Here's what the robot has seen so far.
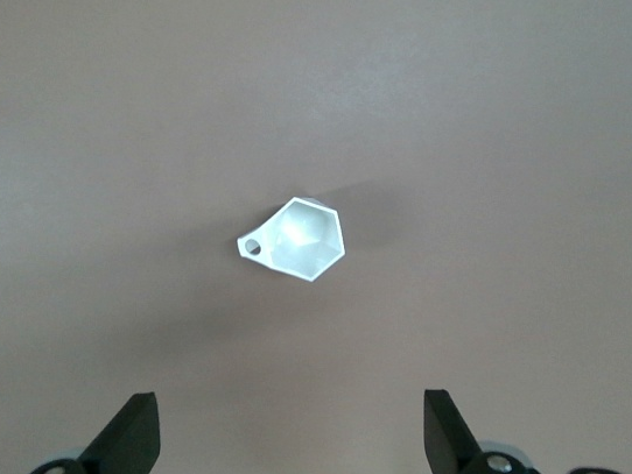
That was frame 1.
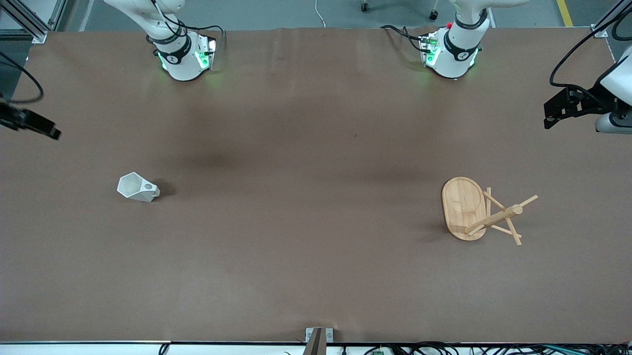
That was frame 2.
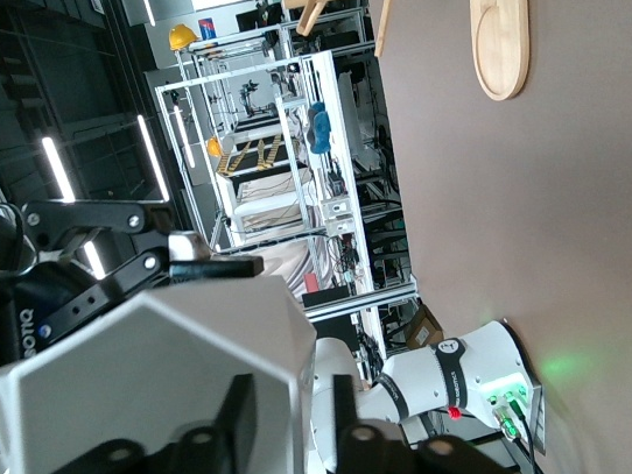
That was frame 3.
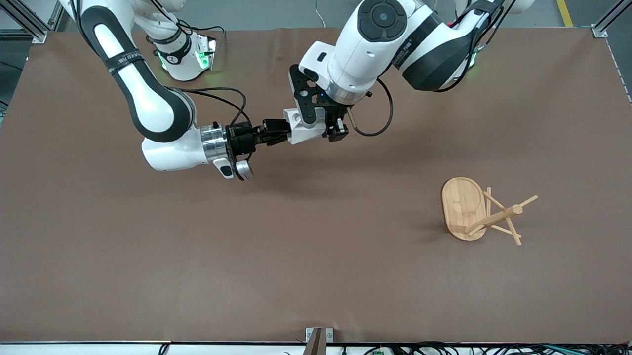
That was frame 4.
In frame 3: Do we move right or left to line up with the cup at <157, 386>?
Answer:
Left
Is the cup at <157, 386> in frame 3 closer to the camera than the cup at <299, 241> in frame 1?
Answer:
Yes
